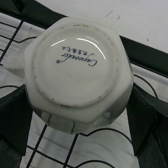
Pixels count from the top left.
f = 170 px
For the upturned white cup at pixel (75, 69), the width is 6.3 cm.
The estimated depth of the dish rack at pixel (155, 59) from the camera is 18.2 cm.
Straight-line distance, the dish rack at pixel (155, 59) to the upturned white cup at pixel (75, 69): 12.1 cm.
